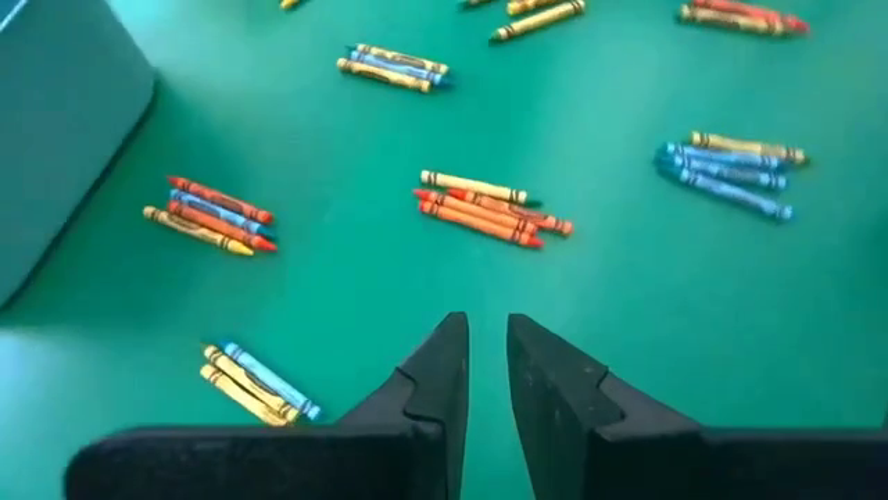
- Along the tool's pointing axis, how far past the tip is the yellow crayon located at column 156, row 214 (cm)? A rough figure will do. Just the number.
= 22
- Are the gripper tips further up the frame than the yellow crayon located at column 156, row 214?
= no
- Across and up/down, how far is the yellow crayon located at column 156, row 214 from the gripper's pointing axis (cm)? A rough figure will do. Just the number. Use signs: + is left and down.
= [23, 3]
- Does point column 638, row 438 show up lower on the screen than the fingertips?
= yes
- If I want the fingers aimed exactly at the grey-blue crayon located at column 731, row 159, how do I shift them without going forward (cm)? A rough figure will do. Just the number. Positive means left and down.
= [-20, -1]
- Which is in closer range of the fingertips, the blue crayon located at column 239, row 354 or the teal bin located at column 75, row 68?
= blue crayon
